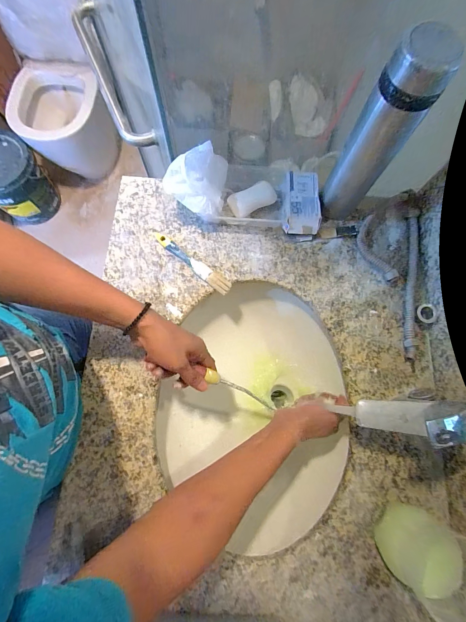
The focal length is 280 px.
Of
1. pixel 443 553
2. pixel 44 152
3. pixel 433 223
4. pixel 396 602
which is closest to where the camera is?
pixel 443 553

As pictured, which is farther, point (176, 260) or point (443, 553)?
point (176, 260)

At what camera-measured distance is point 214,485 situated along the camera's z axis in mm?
380

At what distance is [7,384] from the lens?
0.892ft

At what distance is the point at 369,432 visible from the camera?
462mm

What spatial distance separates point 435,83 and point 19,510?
0.56m

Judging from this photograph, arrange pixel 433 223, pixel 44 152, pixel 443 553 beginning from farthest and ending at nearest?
pixel 44 152, pixel 433 223, pixel 443 553

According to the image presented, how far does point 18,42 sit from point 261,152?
115.1 cm

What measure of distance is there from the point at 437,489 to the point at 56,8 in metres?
1.89

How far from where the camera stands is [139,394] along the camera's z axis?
0.47m

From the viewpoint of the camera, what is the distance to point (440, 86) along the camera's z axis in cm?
30.6

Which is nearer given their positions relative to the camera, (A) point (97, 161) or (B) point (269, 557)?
(B) point (269, 557)

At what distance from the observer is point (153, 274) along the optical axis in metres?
0.52

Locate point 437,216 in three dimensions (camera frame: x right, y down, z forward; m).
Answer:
(0.364, -0.168, 0.508)

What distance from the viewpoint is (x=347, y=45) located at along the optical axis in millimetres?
1219

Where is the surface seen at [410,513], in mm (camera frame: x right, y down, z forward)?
(240, 273, 385)

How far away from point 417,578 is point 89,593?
0.38m

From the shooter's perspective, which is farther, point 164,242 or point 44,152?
point 44,152

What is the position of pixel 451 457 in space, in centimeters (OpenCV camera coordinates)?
(33.0, 22.1, 43.1)

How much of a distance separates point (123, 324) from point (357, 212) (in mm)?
474

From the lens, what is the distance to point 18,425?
0.853 feet

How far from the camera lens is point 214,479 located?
38.8cm

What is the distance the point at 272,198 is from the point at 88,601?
0.56m
